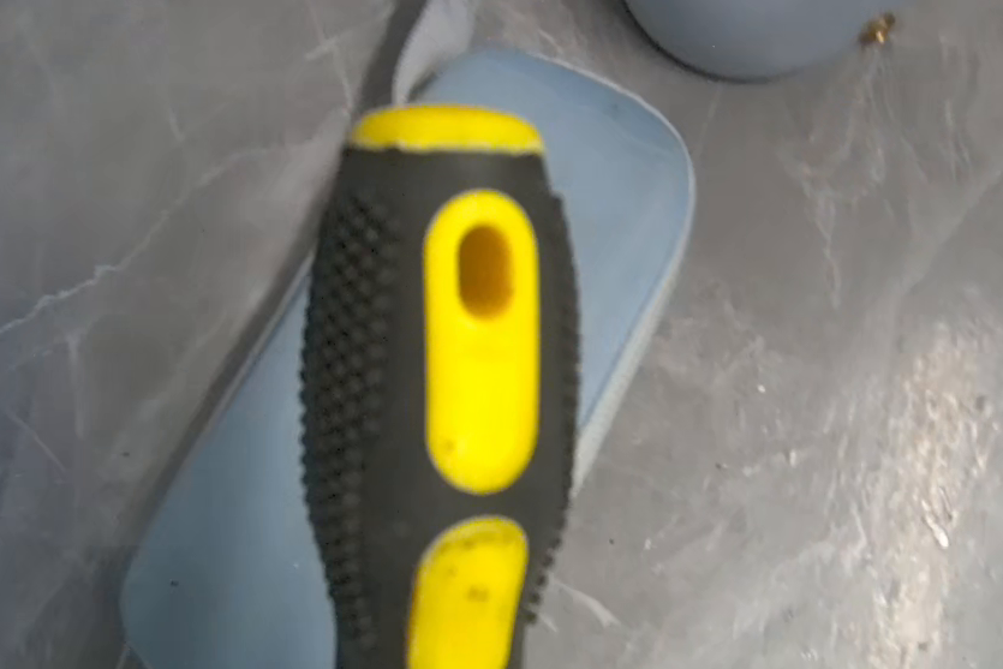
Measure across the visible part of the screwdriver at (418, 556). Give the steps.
True size ≈ 2.0 cm
Endpoints: (321, 556), (550, 556)
Size in the image = 550 - 321 = 229 px
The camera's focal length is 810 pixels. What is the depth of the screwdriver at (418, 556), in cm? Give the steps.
Distance from the camera = focal length * true size / size in the image = 810 * 2.0 / 229 = 7.1 cm
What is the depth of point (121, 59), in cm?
26.5
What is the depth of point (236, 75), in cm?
25.8
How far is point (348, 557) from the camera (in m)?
0.070
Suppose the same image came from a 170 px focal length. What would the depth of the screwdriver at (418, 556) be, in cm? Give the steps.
Distance from the camera = focal length * true size / size in the image = 170 * 2.0 / 229 = 1.5 cm
